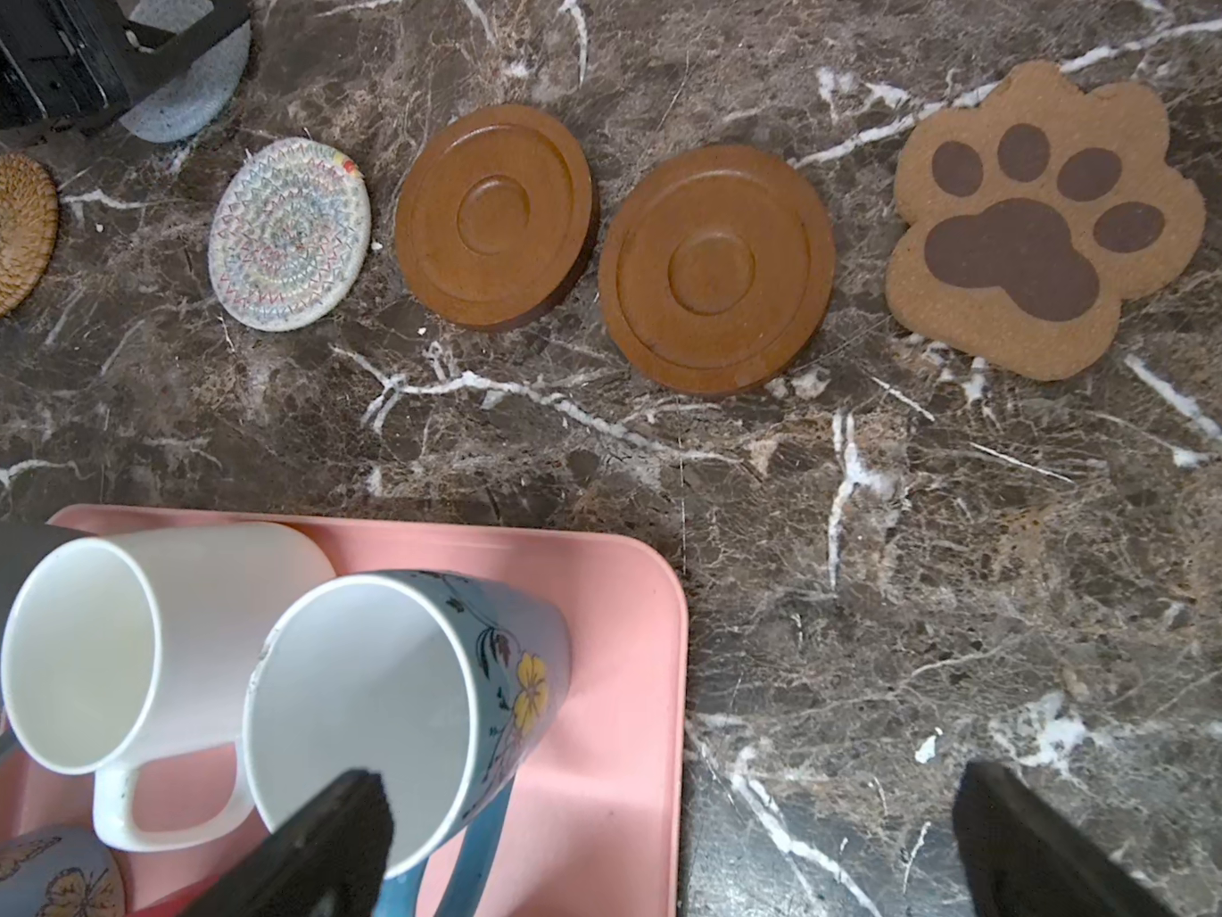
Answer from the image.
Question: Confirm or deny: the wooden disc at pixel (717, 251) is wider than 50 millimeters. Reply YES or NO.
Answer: YES

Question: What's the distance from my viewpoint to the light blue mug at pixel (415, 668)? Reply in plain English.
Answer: It's 244 millimeters away.

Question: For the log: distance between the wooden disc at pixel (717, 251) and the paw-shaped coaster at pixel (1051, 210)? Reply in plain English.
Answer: They're about 139 millimeters apart.

